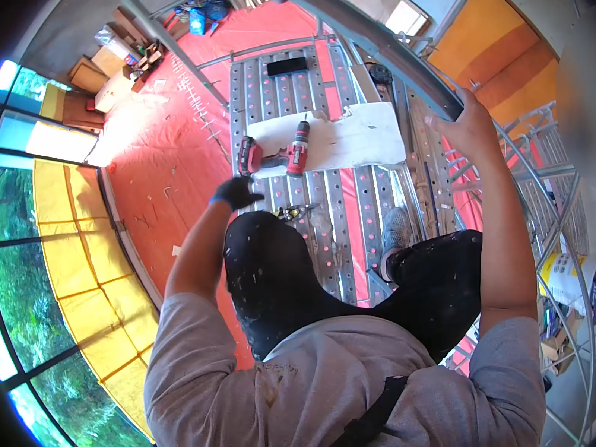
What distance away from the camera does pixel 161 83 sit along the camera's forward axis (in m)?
2.864

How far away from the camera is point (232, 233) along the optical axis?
37.2cm

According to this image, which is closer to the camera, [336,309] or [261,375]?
[261,375]

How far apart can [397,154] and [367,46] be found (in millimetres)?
516

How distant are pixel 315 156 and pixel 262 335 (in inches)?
22.84

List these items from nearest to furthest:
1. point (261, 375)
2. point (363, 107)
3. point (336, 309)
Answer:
1. point (261, 375)
2. point (336, 309)
3. point (363, 107)

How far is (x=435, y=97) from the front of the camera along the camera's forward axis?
26.8 cm

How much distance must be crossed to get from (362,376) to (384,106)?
79.0 centimetres

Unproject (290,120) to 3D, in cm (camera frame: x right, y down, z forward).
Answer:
(-3.0, -36.1, 74.4)

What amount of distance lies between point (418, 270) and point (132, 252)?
12.855 feet

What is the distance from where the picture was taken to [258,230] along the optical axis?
0.360 meters

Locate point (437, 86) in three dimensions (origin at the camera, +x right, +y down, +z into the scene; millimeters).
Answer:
(208, -212, 254)

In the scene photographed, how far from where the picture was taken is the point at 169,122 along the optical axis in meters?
2.936

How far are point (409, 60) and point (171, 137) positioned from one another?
3.550 meters

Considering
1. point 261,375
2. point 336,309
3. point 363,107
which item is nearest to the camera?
point 261,375

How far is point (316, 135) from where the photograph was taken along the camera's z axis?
0.737 metres

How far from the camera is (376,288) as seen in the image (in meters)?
0.756

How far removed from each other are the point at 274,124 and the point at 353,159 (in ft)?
1.018

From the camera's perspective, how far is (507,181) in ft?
0.676

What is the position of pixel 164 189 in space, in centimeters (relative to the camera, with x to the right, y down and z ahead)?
(-205.7, -51.1, 304.1)

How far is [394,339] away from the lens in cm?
28.2

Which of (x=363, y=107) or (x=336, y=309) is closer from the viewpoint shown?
(x=336, y=309)
